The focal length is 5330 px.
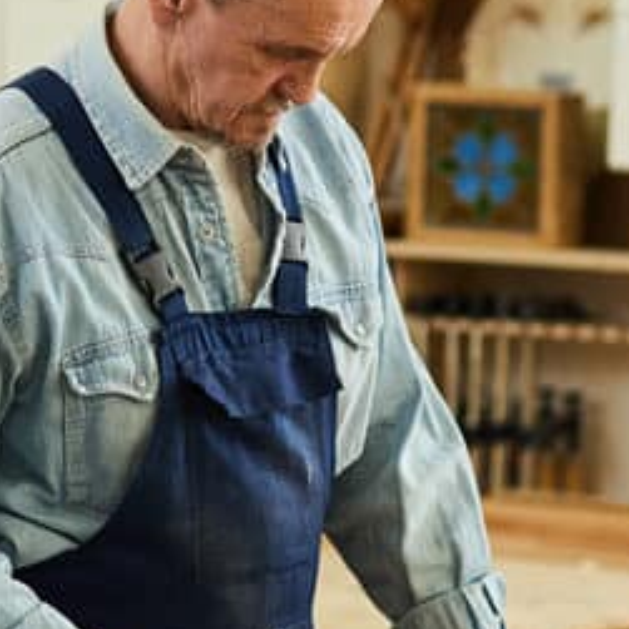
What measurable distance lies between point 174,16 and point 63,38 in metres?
5.34

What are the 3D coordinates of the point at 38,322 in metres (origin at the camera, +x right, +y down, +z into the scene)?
(-0.25, 0.01, 4.76)

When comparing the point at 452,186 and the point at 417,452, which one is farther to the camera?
the point at 452,186

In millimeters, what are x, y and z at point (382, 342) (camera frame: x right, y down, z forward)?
(68, 28, 5388)

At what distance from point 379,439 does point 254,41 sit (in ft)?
2.63

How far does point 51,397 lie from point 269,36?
384mm

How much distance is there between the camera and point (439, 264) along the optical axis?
10.5 meters

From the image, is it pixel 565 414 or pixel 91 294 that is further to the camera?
pixel 565 414

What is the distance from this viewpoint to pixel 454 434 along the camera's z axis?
5469 mm

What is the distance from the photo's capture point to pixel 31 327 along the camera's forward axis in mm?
4759

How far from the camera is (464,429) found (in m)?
10.2

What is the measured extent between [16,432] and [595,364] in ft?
18.7

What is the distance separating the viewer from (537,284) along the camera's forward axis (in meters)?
10.6

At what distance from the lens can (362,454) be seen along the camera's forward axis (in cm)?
542

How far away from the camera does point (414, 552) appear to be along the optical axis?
17.6 ft

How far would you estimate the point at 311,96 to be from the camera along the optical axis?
4.92 m

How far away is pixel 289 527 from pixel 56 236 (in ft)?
1.41

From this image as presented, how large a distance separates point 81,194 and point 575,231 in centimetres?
531

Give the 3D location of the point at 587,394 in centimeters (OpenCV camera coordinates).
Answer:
(54, 16, 1045)

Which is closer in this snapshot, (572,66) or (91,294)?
(91,294)

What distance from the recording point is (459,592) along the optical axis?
534cm
